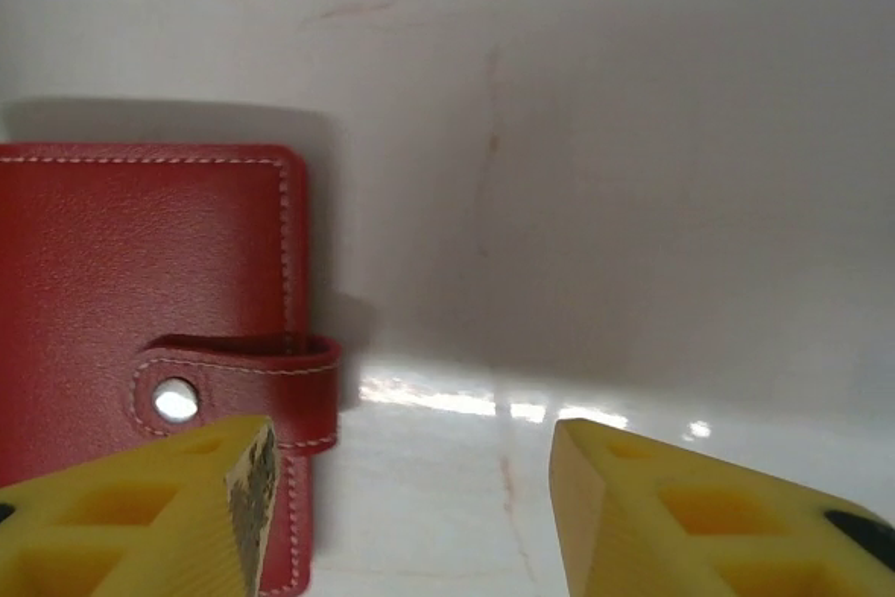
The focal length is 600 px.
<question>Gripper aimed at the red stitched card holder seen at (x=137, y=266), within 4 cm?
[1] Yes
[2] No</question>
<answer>2</answer>
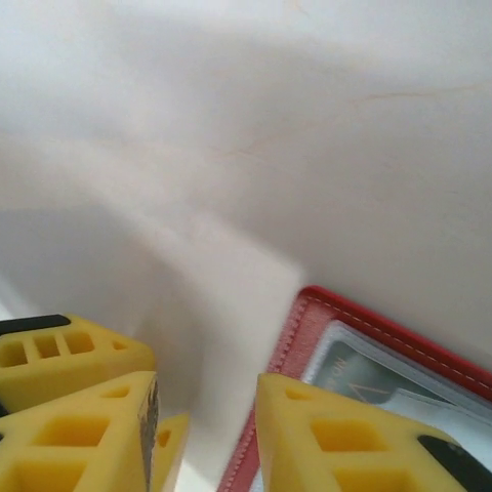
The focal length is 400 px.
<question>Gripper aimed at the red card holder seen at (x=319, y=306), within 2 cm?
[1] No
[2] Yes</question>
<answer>1</answer>
